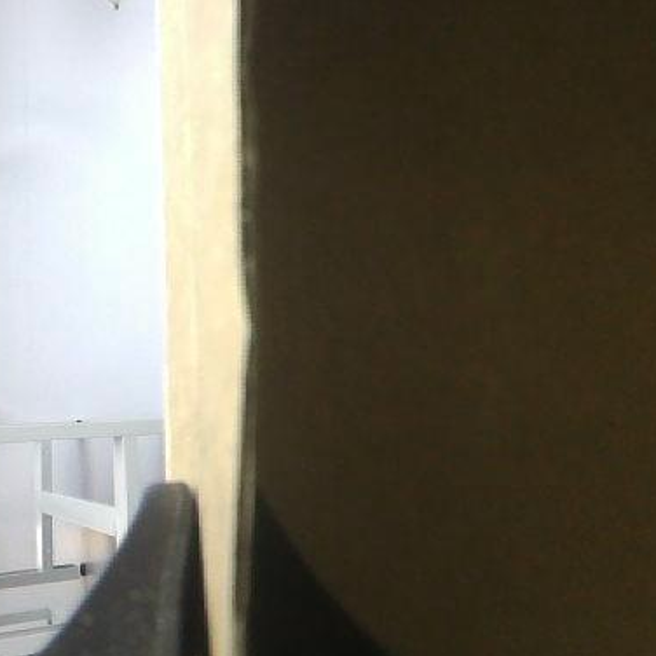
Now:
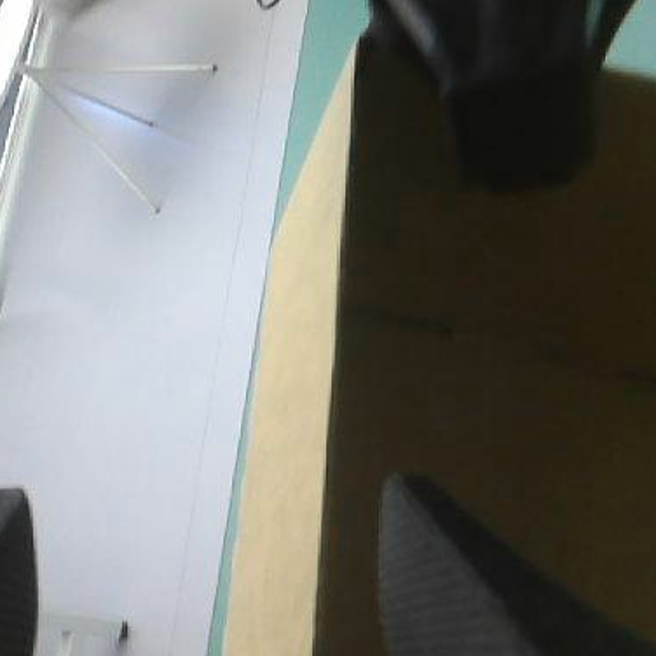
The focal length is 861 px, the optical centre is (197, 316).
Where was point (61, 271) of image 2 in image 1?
[35, 95]
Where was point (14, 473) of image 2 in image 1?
[39, 312]
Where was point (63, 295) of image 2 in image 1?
[42, 121]
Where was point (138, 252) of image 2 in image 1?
[107, 55]
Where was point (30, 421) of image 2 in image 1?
[40, 255]
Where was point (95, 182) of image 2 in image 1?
out of view
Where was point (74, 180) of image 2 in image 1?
out of view
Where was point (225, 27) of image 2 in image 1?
out of view
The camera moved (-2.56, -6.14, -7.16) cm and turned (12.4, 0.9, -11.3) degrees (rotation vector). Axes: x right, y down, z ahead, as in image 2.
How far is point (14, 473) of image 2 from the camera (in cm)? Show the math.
In image 1: (39, 312)
Lens distortion: small
Corrected for the turn = (39, 312) rotated by (-12.4, -0.9, 11.3) degrees = (7, 467)
Disparity in x = 7 - 14 = -7 px, too small to triangulate
Depth by eye: about 402.5 cm
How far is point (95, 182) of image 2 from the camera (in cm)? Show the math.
In image 1: out of view, so can't triangulate
Depth by eye: about 412.5 cm
